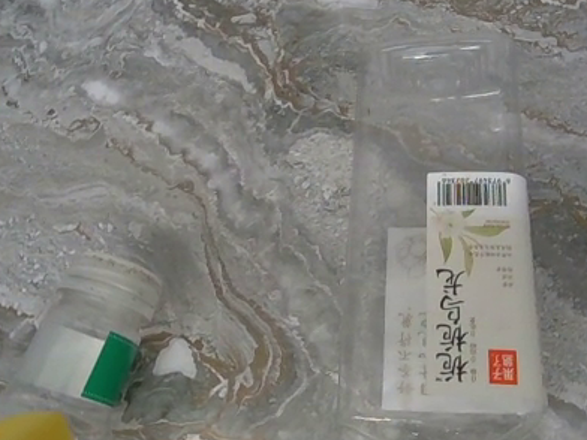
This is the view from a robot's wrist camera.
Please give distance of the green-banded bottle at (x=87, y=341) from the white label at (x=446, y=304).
14.3 cm
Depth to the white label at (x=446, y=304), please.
19.4 cm
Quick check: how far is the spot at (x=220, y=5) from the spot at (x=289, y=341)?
22.0 cm
